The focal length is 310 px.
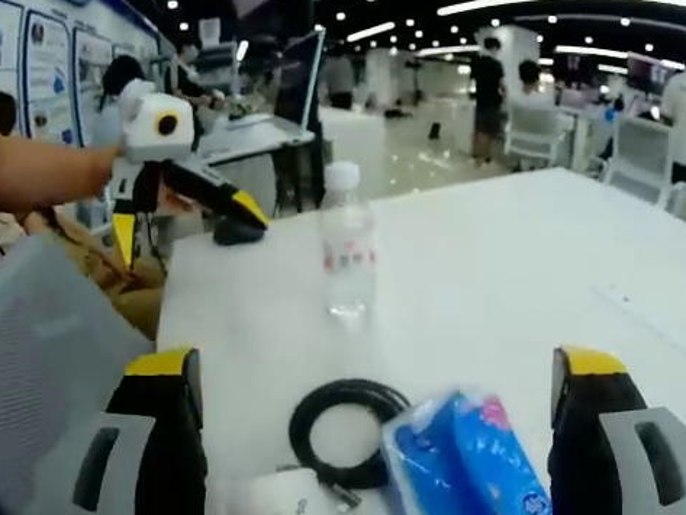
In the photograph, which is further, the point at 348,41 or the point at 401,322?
the point at 348,41

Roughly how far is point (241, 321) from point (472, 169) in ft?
12.234

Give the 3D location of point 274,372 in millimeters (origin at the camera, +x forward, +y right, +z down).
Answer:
(297, -71, 118)

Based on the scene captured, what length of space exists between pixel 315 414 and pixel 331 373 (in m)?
0.052

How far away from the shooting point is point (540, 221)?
0.540 m

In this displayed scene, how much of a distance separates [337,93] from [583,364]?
15.978 ft

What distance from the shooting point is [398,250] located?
0.488 meters

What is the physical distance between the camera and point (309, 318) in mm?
365

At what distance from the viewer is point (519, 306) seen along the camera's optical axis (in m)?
0.344

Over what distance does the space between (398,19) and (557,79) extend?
135.55 inches

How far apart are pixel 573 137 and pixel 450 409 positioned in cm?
365.4

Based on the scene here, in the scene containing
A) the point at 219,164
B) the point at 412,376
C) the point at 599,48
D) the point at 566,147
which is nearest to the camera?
the point at 412,376

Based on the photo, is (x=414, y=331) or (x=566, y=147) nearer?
(x=414, y=331)

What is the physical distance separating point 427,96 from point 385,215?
5.222 m

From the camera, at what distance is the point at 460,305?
36.3 cm

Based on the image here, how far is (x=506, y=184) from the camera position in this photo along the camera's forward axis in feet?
2.421

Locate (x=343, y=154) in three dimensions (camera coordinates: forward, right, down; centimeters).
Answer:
(196.4, -0.6, -67.9)

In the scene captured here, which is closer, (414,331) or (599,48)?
(414,331)

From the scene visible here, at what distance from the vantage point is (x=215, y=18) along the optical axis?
325.9 cm

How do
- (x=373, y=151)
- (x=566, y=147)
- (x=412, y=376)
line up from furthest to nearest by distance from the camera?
(x=566, y=147)
(x=373, y=151)
(x=412, y=376)

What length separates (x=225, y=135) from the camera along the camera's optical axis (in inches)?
30.07

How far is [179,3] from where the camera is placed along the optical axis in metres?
2.883

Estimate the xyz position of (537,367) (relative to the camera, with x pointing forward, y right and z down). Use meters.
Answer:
(0.261, 0.197, 0.123)
